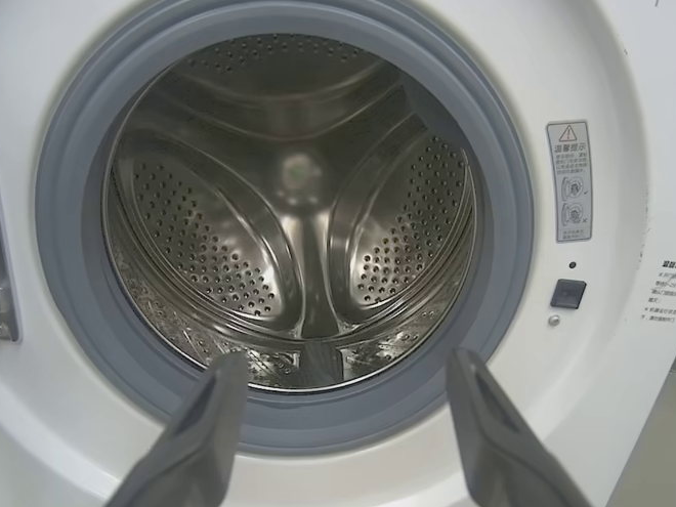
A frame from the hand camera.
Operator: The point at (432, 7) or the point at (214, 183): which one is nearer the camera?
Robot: Pretty sure it's the point at (432, 7).
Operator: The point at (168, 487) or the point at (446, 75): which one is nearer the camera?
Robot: Pretty sure it's the point at (168, 487).
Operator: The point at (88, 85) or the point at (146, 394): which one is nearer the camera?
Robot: Pretty sure it's the point at (88, 85).
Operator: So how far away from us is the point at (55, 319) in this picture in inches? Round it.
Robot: The camera is 14 inches from the point at (55, 319).
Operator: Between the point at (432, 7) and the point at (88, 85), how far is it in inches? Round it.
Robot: My estimate is 8 inches.
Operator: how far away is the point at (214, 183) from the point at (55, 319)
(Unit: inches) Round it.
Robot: ~15 inches
